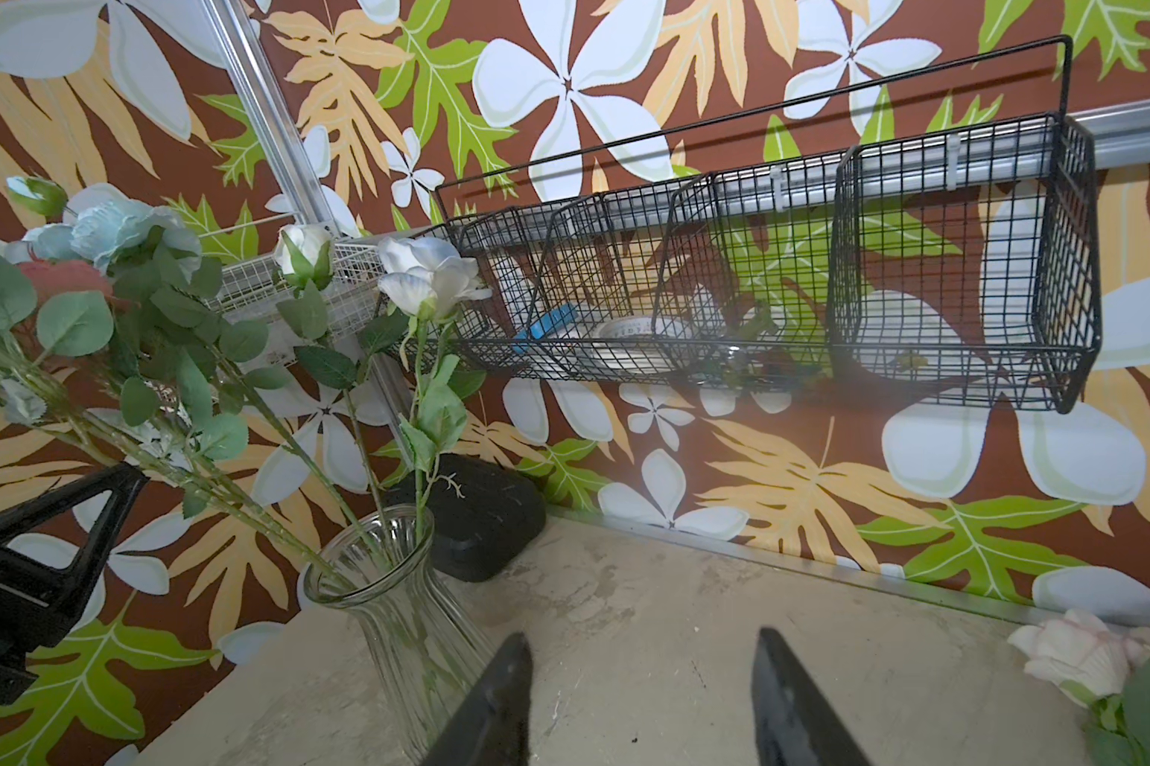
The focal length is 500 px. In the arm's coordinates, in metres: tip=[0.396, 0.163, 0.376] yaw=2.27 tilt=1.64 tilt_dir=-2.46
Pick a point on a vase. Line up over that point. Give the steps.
Vase: pixel (429, 648)
Where the gripper would land: below the picture
Gap right in the picture ≈ -0.226 m
Gap up in the picture ≈ 0.233 m
Picture right, in the arm's axes = (cos(yaw), sin(yaw)) = (cos(2.27), sin(2.27)) = (-0.644, 0.765)
Picture up, in the arm's axes = (-sin(yaw), cos(yaw)) = (-0.765, -0.644)
Move = gap right × picture right + gap up × picture up = -0.226 × (-0.644, 0.765) + 0.233 × (-0.765, -0.644) = (-0.033, -0.323) m
New position = tip + move = (0.396, 0.163) + (-0.033, -0.323) = (0.363, -0.160) m
Distance to move = √((-0.033)² + (-0.323)²) = 0.325 m
Lined up to begin with (within 0.02 m)? 0.325 ≥ 0.02, so no
